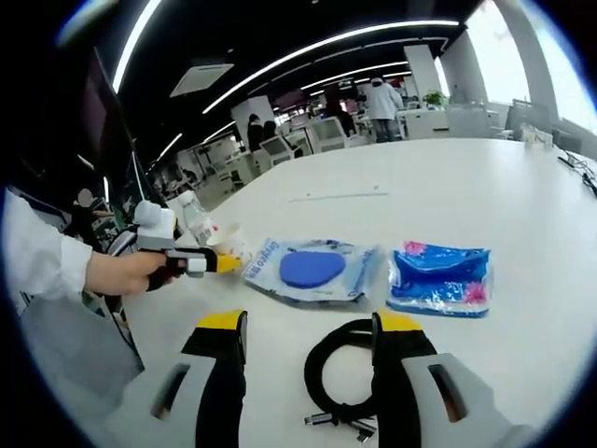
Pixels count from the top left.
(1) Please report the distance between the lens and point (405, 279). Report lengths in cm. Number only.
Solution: 21.3
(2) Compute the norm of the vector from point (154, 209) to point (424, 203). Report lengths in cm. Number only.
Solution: 48.4
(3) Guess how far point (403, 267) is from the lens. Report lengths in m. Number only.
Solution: 0.215
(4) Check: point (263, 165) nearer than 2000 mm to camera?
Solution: No.
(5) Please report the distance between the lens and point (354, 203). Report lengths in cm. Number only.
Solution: 44.9
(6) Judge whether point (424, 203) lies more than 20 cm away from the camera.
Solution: Yes.
